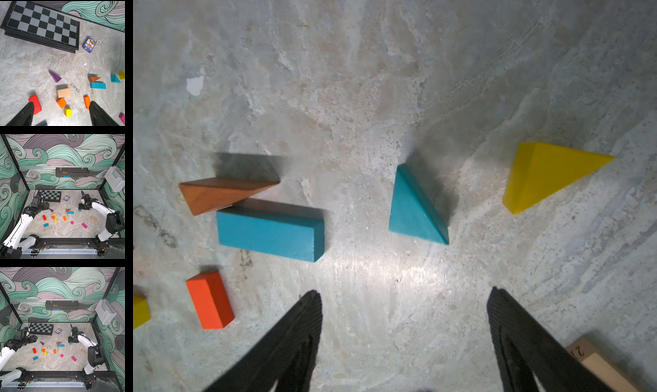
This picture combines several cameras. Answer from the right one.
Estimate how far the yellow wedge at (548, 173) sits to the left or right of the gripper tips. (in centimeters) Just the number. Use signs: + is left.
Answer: -8.0
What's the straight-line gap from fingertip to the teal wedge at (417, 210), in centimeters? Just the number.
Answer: 6.6
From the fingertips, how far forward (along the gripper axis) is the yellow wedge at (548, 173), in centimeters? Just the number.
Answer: 5.2
